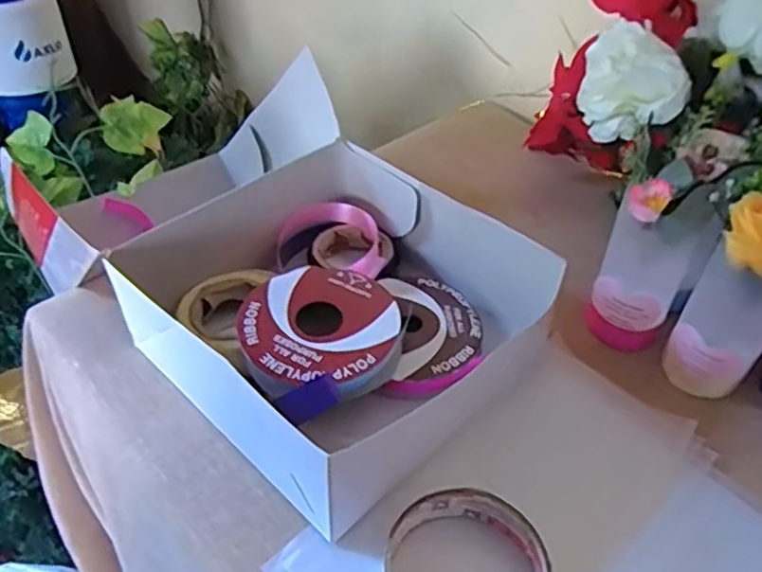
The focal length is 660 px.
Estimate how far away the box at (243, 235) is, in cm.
41.9
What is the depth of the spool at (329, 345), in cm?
40.7
